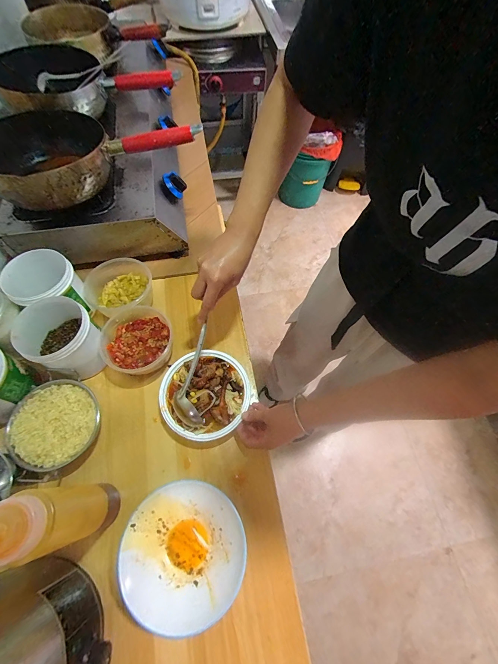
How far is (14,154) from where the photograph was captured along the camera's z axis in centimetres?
54.8

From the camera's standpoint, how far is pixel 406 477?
1.173 metres

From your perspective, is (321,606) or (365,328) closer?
(365,328)

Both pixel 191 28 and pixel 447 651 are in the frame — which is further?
pixel 191 28

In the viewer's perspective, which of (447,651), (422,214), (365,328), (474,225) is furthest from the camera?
(447,651)

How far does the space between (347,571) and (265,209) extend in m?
1.238

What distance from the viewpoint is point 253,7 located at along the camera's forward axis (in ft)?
3.834

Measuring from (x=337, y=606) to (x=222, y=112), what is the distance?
6.626ft

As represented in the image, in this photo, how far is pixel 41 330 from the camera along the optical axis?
0.529m

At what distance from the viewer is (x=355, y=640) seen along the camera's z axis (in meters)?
0.941

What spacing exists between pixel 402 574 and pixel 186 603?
40.57 inches

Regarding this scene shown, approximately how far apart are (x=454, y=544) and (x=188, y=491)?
3.882 ft

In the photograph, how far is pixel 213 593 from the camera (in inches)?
15.74

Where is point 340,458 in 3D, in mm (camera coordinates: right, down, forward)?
(375, 521, 1193)

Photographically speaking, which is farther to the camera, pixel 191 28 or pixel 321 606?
pixel 191 28

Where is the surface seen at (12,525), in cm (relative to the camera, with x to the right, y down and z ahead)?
(-22.6, 18.5, 27.6)

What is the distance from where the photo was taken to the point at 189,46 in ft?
3.702

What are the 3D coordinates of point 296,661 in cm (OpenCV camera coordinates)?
(6.5, 45.3, 39.8)

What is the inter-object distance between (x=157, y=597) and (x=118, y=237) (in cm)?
62.0

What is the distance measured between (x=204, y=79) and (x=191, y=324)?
112.3 cm

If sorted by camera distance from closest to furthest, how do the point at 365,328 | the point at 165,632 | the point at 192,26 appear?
the point at 165,632 < the point at 365,328 < the point at 192,26

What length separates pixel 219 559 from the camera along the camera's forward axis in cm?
42.3

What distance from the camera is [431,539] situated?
107.9 centimetres
